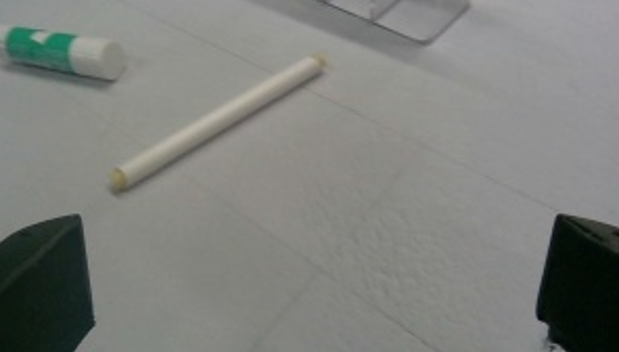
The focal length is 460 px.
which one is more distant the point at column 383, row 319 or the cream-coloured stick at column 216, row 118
The cream-coloured stick at column 216, row 118 is the farther one.
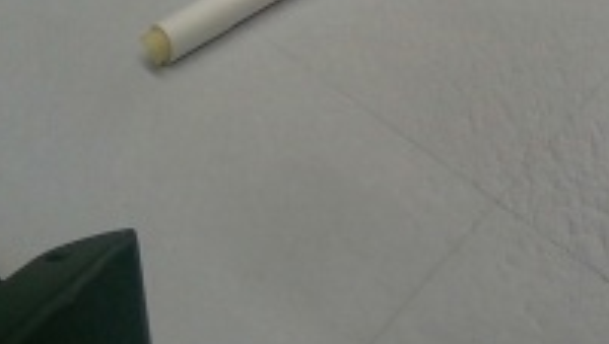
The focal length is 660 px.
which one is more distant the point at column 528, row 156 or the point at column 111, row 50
The point at column 111, row 50 is the farther one.
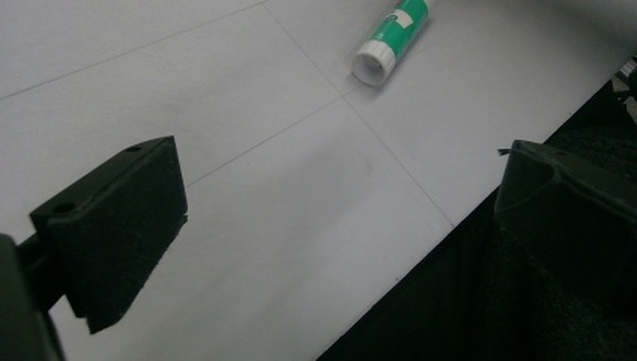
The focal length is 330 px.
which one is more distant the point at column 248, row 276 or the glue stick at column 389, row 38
The glue stick at column 389, row 38 is the farther one.
